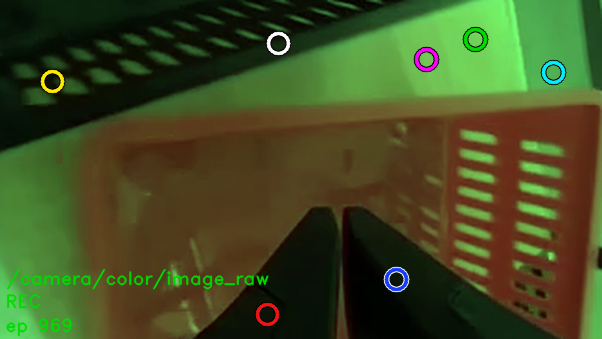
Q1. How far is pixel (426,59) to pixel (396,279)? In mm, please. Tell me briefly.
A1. About 165 millimetres apart.

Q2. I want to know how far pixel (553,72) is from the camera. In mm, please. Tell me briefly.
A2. Around 1432 millimetres.

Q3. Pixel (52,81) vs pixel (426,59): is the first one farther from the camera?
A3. no

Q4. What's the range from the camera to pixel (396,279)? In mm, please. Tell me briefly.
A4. About 77 millimetres from the camera.

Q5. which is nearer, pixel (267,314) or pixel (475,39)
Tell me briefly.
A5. Going with pixel (267,314).

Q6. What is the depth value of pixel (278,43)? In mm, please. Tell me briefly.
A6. Roughly 144 millimetres from the viewpoint.

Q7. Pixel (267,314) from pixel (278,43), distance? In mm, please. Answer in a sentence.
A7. My estimate is 89 millimetres.

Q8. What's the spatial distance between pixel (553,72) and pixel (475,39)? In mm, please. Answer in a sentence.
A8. I'd say 1326 millimetres.

